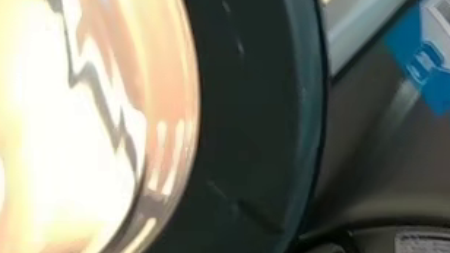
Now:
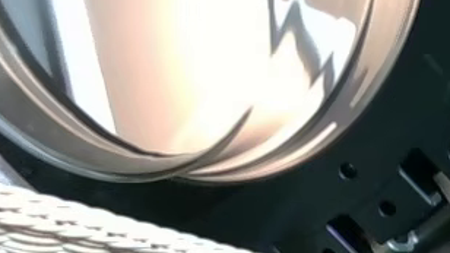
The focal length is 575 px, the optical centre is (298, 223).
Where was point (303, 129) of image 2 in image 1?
[109, 245]
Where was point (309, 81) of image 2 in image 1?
[107, 202]
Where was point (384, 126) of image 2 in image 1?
[184, 241]
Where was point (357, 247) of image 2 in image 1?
out of view
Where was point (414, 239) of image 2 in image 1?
out of view
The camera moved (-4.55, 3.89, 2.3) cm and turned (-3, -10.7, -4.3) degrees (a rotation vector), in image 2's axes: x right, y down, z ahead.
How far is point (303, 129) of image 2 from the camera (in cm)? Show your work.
Same point in image 1: (109, 245)
Lens distortion: small
With the camera's turn undone = (109, 245) rotated by (3, 10.7, 4.3) degrees = (222, 205)
Shift in x = 222 - 303 = -81 px
Pixels from centre = 222 - 298 = -76 px
Depth = (focal length * move right - pixels from centre * move ahead) / shift = (575 * (-4.55) - (-76) * 2.3) / (-81) = (-2616.25 - (-174.8)) / (-81) = -2441.45 / (-81) = 30.1 cm
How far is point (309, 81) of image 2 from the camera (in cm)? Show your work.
Same point in image 1: (107, 202)
Lens distortion: small
With the camera's turn undone = (107, 202) rotated by (3, 10.7, 4.3) degrees = (223, 163)
Shift in x = 223 - 309 = -86 px
Pixels from centre = 223 - 298 = -75 px
Depth = (focal length * move right - pixels from centre * move ahead) / shift = (575 * (-4.55) - (-75) * 2.3) / (-86) = (-2616.25 - (-172.5)) / (-86) = -2443.75 / (-86) = 28.4 cm
